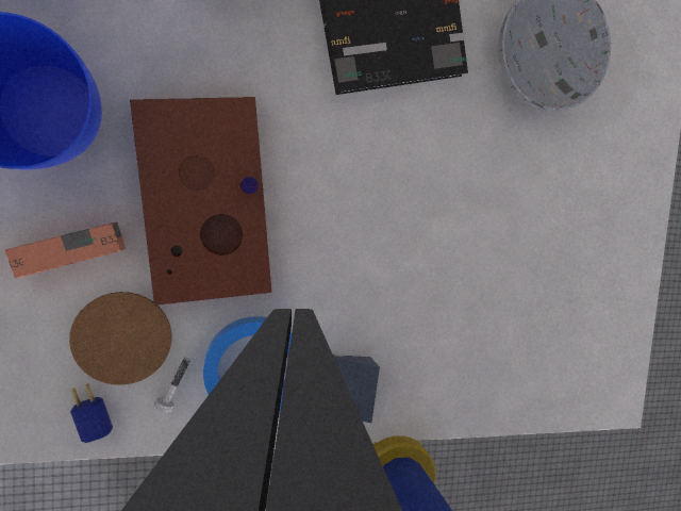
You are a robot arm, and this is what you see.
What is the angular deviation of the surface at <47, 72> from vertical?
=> Roughly 90°.
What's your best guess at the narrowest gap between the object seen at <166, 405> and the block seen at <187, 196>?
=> Roughly 60 mm.
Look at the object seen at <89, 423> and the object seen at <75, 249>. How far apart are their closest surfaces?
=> Roughly 117 mm.
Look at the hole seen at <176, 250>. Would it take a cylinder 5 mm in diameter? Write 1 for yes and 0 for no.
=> 1
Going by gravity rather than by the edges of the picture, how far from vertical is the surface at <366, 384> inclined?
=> Roughly 63°.
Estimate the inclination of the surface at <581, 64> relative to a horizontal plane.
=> Roughly 35°.
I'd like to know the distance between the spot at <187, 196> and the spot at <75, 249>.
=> Roughly 111 mm.
